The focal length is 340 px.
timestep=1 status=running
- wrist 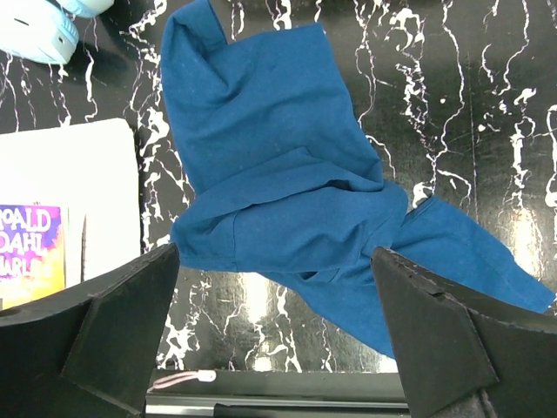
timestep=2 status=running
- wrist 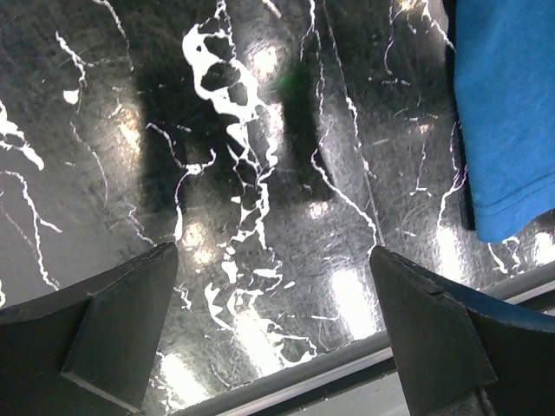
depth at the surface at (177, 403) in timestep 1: 397 millimeters
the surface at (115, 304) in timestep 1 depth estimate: 93 millimeters
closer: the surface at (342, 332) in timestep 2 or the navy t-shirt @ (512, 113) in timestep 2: the navy t-shirt @ (512, 113) in timestep 2
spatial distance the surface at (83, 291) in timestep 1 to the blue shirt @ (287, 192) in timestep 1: 240 millimeters
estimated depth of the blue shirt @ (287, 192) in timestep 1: 319 millimeters
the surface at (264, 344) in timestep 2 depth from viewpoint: 213 millimeters
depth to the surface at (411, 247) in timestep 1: 355 millimeters
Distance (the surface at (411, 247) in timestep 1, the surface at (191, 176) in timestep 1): 254 millimeters
